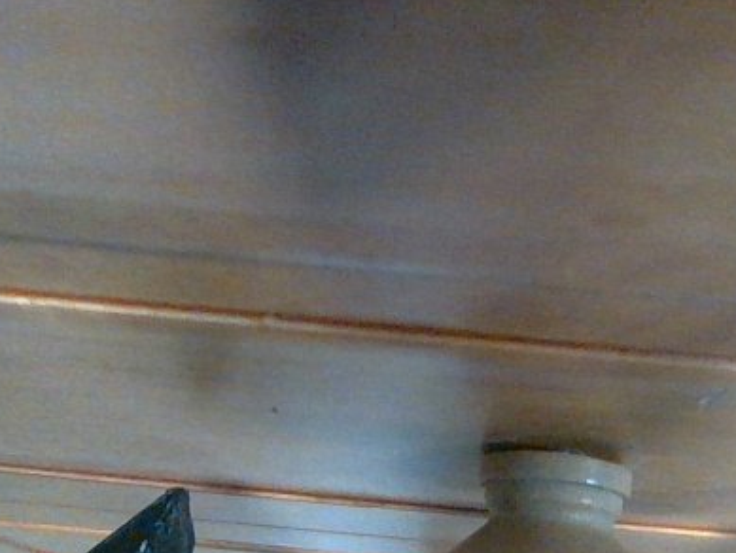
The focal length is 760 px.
What's the distance to pixel 256,394 from the camera position in cm? A rough figure will do.
8

How far back from the lens is pixel 366,470 in cm? A rough figure will do.
10

I need to know which is nearer the camera, pixel 723,438 or pixel 265,483.
pixel 723,438

how far apart pixel 137,406 and pixel 366,470
[cm] A rough figure will do.
3

Give the depth of pixel 513,231 relative to the camera. [cm] A rough figure will do.
5

Measured from the camera, is pixel 413,527 farther than pixel 137,406? (yes/no)
yes

Tell me how far it is between pixel 413,527 and pixel 723,438. [cm] A rough figure will do.
7

Estimate the distance that separates pixel 265,483 and pixel 513,231. [cm] A rough figure will do.
7

